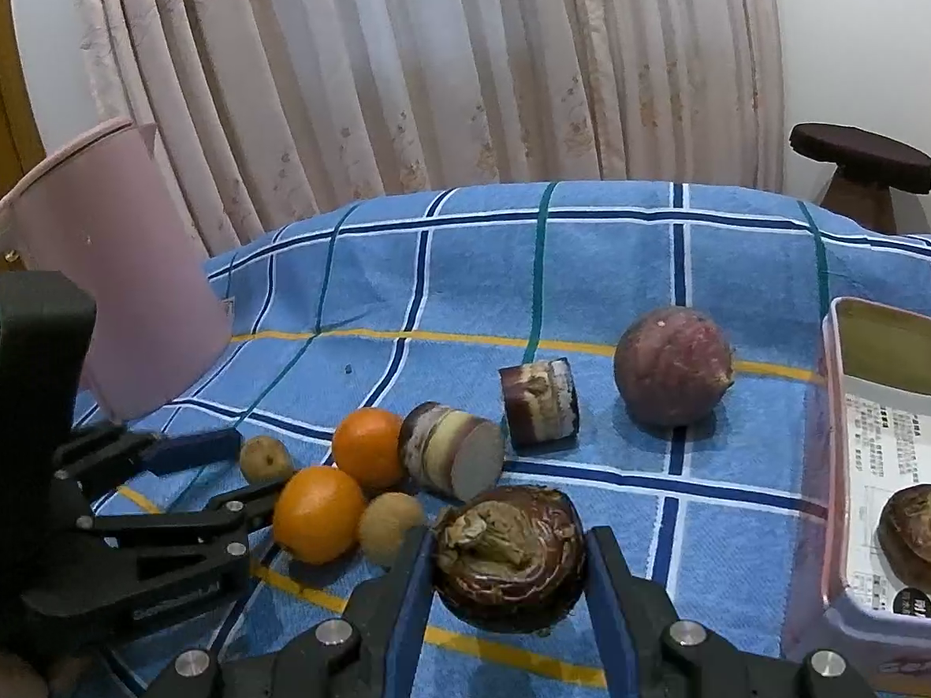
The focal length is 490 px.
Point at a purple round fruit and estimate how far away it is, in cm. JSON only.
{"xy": [672, 369], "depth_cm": 17.7}
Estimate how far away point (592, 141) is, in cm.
113.7
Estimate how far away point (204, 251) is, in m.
0.758
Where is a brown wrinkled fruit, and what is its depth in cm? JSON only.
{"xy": [508, 558], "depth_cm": 10.6}
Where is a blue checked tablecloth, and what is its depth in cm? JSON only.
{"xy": [735, 266], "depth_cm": 21.8}
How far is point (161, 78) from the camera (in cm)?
52.9
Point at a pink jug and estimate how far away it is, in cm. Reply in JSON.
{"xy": [130, 274], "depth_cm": 25.6}
